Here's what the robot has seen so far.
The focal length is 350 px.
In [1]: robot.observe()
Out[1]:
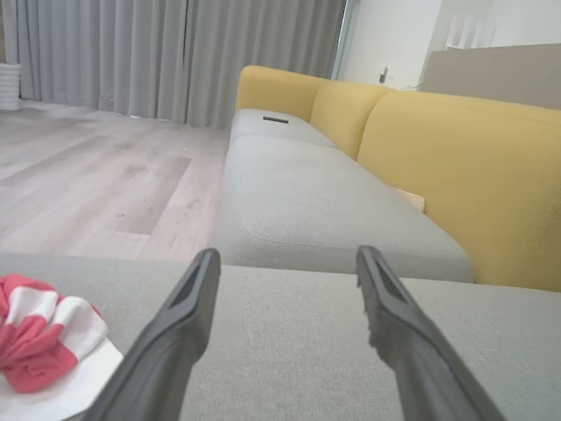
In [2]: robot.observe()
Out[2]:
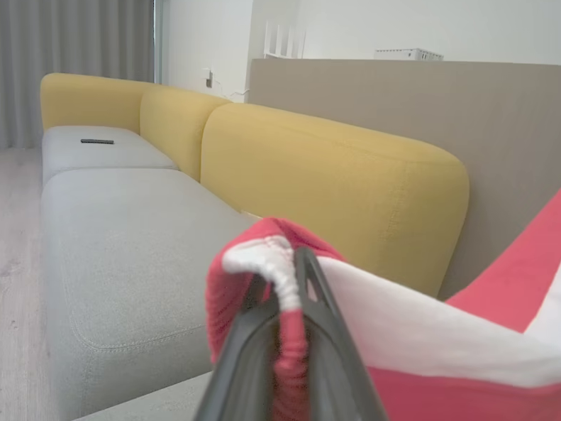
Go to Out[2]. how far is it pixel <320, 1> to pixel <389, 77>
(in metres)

0.88 meters

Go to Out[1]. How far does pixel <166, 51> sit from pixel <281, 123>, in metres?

2.07 meters

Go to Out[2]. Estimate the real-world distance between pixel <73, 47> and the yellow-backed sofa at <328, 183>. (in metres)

3.15 meters

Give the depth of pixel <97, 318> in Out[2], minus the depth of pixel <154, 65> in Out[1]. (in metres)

-2.88 meters

